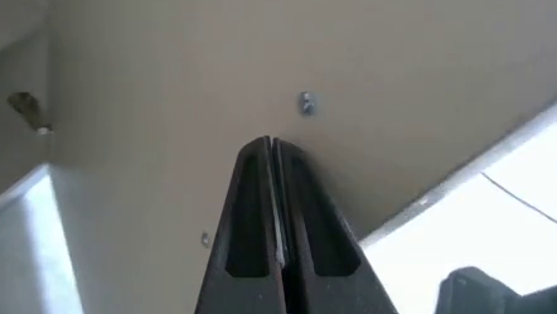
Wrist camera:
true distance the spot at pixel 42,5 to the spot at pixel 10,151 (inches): 11.2
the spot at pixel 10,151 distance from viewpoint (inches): 23.8
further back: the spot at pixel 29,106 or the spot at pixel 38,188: spot at pixel 38,188
